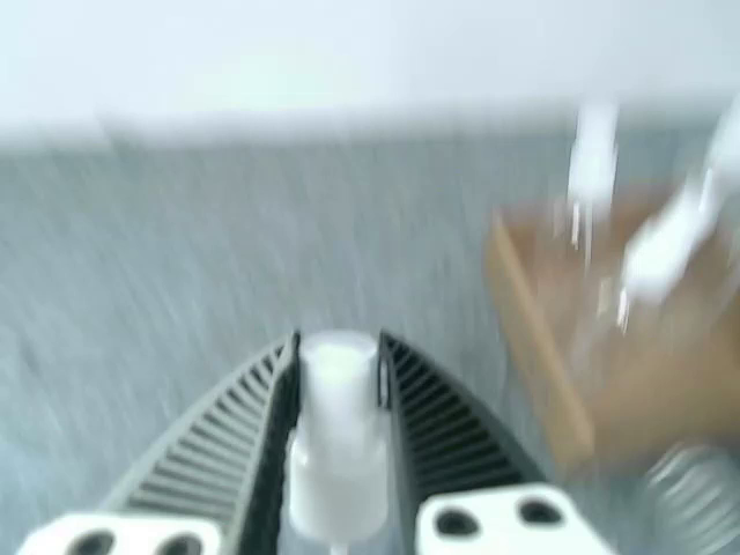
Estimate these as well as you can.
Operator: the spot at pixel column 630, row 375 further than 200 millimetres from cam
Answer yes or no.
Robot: yes
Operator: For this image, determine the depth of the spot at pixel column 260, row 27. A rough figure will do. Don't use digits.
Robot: four hundred twenty-six millimetres
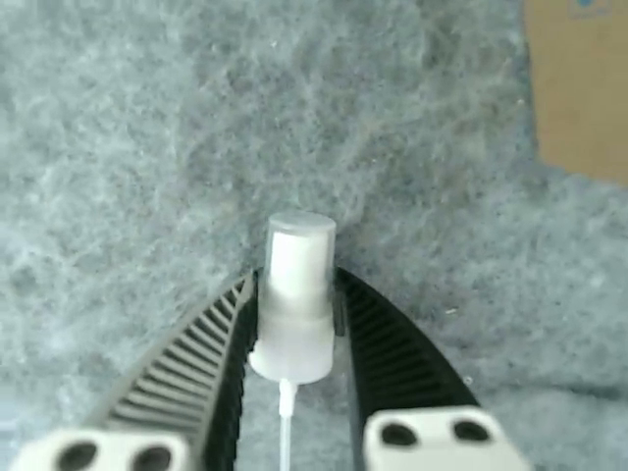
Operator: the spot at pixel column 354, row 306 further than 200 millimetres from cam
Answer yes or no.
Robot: no
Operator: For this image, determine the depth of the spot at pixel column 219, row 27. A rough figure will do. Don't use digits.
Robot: one hundred four millimetres
